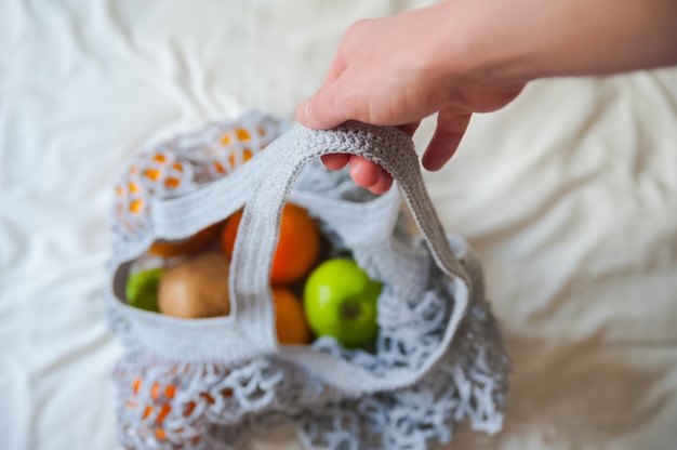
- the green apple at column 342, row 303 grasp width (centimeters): 7.2
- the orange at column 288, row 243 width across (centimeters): 7.8
